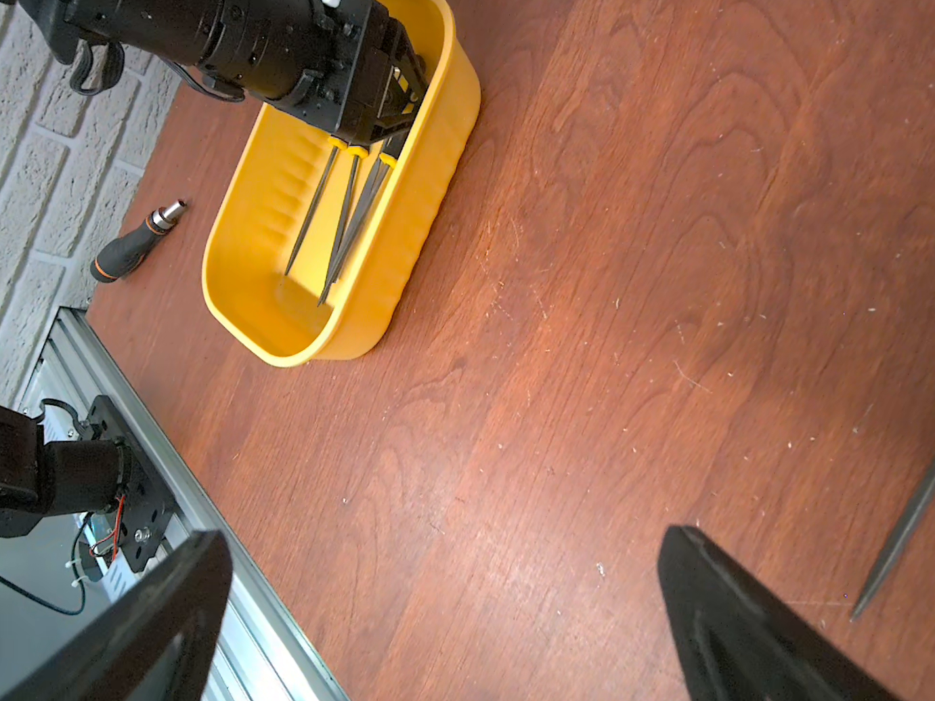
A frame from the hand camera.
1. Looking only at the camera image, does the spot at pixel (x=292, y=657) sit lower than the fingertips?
yes
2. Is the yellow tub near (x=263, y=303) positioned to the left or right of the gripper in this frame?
left
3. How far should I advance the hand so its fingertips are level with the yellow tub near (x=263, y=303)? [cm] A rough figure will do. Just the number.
27
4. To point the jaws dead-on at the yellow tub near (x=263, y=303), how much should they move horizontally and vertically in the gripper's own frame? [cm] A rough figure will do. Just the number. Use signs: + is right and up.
[-15, -8]
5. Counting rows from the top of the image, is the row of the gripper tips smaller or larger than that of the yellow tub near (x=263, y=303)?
larger
